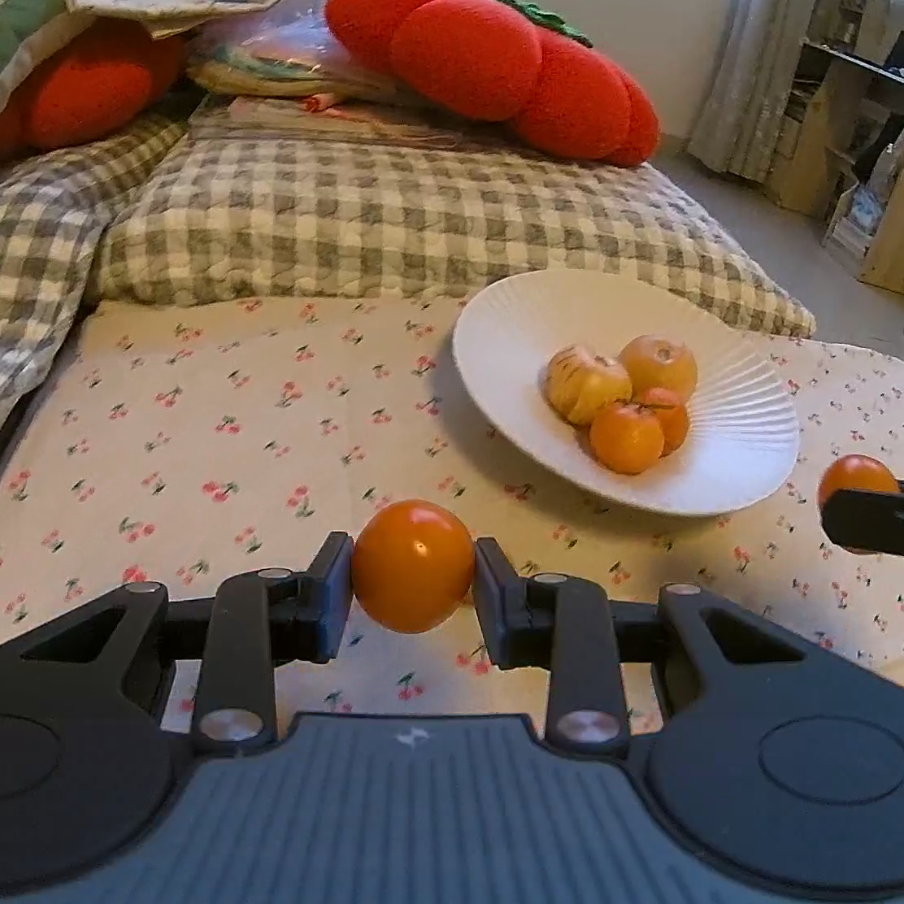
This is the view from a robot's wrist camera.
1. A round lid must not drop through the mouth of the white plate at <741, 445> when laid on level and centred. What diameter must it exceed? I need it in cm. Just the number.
20
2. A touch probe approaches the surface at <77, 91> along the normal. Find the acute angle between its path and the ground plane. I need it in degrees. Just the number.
21
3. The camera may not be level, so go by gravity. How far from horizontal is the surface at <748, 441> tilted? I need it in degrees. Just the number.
31
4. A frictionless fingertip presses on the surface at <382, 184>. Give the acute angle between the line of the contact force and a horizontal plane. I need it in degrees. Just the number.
81
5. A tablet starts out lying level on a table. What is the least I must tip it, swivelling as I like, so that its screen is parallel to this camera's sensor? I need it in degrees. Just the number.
44
